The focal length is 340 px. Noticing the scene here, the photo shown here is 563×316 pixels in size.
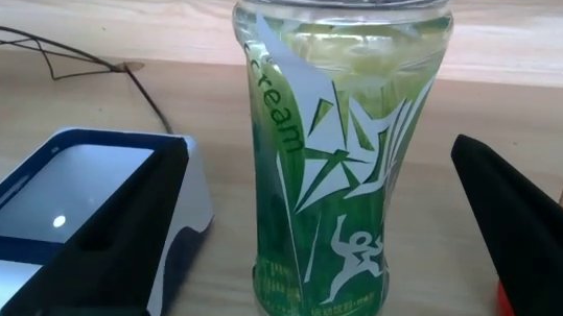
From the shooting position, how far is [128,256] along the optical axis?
8.0cm

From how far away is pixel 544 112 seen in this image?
0.38 m

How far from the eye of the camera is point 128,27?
0.53 meters

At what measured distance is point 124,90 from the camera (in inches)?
17.93

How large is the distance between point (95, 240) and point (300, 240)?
0.07 meters

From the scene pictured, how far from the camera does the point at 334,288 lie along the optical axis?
13.7cm

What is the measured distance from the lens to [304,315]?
14.6 cm

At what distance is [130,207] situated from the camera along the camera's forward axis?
0.288 feet

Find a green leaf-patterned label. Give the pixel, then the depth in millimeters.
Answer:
(342, 183), 108 millimeters

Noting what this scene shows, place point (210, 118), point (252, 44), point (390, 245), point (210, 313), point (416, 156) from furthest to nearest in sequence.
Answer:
point (210, 118), point (416, 156), point (390, 245), point (210, 313), point (252, 44)

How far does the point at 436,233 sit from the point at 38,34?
65.7cm

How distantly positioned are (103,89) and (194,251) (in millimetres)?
333

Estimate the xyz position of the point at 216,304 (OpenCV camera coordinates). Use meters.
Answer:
(-0.037, 0.085, 0.198)

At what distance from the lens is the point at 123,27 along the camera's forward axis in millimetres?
535

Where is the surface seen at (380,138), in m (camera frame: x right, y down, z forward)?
(0.029, -0.006, 0.098)

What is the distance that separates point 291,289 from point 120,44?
0.54m

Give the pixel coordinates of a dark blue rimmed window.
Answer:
[61, 197]

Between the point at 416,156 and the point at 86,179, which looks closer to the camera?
the point at 86,179

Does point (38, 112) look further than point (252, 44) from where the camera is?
Yes
